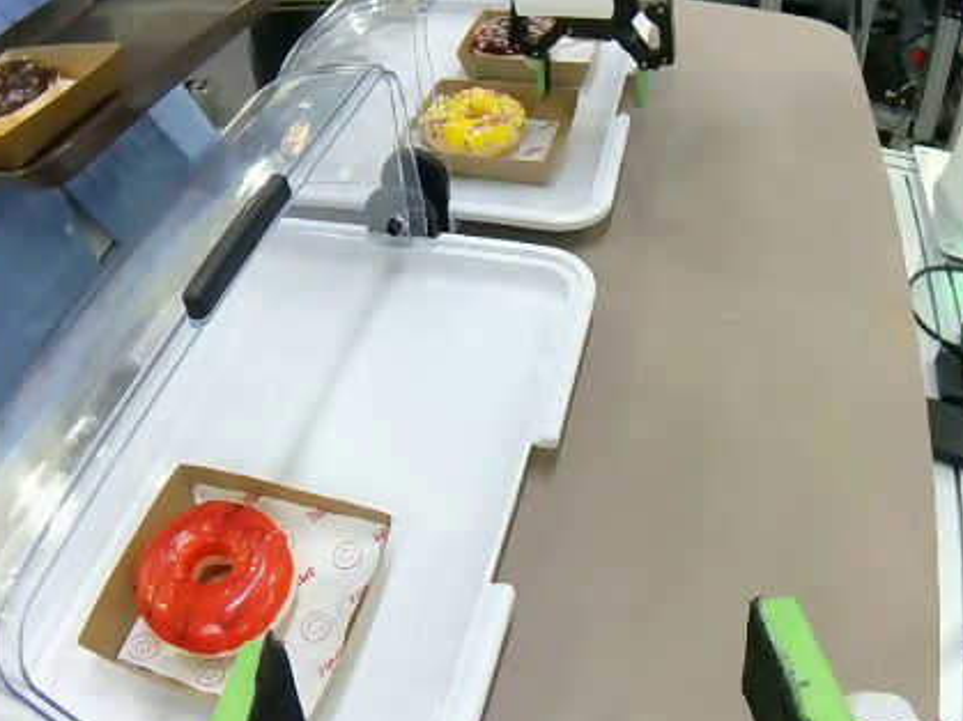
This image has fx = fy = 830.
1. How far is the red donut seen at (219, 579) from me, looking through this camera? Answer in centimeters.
43.8
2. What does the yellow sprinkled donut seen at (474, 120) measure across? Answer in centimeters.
9.0
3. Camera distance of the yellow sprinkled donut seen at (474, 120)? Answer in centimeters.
72.8
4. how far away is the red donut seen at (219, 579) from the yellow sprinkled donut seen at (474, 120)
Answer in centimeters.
47.9
